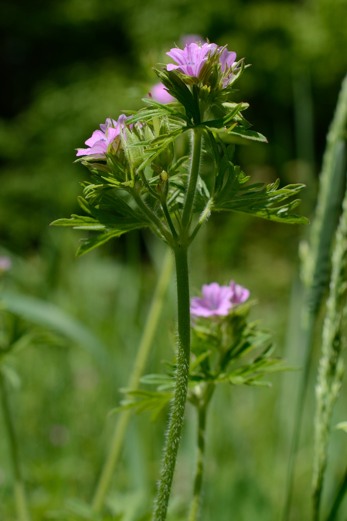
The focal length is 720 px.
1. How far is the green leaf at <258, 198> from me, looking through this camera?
Roughly 202 mm from the viewpoint.
